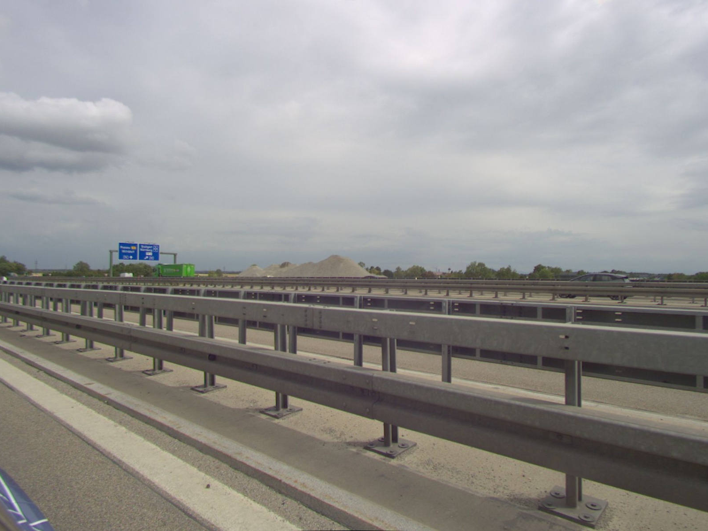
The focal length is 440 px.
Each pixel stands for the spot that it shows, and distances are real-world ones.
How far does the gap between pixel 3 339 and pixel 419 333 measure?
30.5 ft

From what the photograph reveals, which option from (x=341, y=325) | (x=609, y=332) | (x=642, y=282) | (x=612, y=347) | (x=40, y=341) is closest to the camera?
(x=609, y=332)

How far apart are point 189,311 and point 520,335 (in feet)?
42.8

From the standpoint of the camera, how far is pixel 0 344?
8877mm

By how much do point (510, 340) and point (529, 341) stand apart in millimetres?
366

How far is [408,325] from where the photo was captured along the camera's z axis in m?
12.6

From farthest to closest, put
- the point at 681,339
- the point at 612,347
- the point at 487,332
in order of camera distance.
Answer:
the point at 487,332
the point at 612,347
the point at 681,339

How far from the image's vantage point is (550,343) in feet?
30.3

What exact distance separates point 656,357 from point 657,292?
11.6m

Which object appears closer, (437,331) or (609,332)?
(609,332)

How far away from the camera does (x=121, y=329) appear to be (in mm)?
11104

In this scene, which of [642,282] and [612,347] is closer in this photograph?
[612,347]

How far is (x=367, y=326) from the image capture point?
12327mm

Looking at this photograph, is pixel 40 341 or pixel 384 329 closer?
pixel 40 341

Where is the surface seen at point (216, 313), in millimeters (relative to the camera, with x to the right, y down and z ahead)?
(-5385, 1810, 17222)

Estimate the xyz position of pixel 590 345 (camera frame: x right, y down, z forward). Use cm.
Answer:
(470, 155, 879)

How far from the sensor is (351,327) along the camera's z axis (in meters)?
12.2

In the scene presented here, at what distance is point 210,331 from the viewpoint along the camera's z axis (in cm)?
1174

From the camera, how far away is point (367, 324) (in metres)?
12.8

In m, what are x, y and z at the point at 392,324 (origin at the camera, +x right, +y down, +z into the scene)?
(1.11, 1.65, 12.68)

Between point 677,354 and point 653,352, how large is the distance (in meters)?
0.36

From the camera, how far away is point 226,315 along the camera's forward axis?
16161mm

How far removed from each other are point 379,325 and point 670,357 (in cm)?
688
